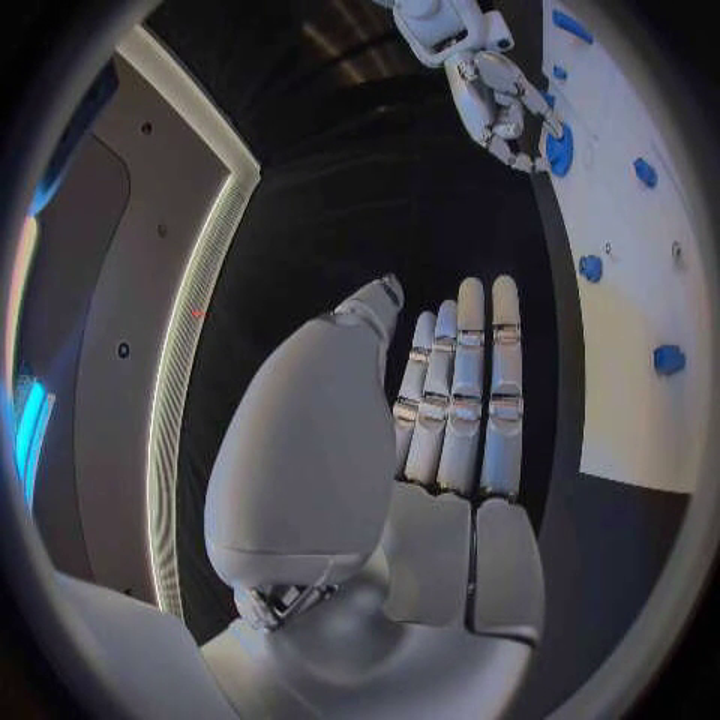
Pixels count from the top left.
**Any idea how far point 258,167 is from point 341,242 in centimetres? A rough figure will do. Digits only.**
124

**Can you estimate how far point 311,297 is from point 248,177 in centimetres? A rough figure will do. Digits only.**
128

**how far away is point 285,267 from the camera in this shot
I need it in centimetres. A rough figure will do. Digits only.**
88

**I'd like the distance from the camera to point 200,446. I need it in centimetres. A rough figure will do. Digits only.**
88

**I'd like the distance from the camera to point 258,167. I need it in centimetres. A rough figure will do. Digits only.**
125

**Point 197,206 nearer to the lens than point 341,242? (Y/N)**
N

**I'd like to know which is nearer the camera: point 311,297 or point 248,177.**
point 311,297

